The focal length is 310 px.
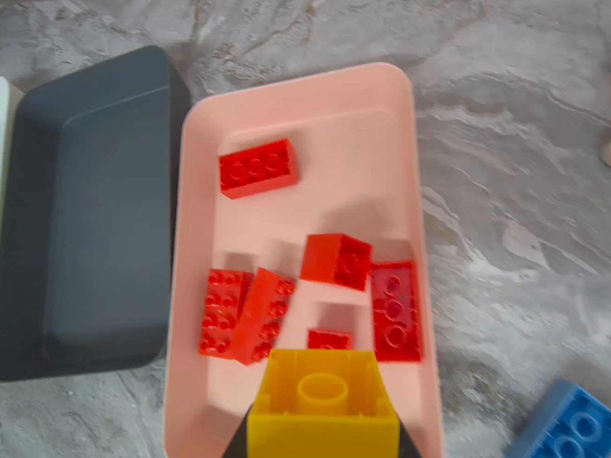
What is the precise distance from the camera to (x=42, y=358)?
0.305 meters

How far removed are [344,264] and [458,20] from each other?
22.7 centimetres

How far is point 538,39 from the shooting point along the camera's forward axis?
0.243 metres

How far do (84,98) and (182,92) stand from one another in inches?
5.01

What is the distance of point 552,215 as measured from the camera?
213 millimetres

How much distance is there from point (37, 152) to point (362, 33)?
0.357 m

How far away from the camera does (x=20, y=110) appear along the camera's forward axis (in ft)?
1.118

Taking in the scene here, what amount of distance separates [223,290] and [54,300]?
201 mm

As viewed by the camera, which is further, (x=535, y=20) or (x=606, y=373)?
(x=535, y=20)

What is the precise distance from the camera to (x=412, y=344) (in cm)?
19.9

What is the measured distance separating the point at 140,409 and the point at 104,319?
0.085 metres

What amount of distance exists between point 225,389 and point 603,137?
1.103 ft

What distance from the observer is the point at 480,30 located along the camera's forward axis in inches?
10.20

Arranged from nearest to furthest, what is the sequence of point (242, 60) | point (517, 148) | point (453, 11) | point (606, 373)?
point (606, 373) < point (517, 148) < point (453, 11) < point (242, 60)

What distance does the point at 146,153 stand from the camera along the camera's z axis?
0.329m

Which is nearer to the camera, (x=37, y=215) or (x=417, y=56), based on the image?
(x=417, y=56)

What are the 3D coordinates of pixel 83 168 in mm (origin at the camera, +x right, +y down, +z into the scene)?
(-238, -61, 350)

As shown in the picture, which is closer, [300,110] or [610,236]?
[610,236]

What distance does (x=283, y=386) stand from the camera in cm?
8.0

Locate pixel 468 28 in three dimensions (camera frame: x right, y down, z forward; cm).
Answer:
(13.9, -15.9, 26.2)

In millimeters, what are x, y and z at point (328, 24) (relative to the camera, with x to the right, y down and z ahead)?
(23, -183, 304)

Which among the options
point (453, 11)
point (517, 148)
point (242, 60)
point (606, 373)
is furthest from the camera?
point (242, 60)

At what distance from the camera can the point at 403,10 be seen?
0.284m
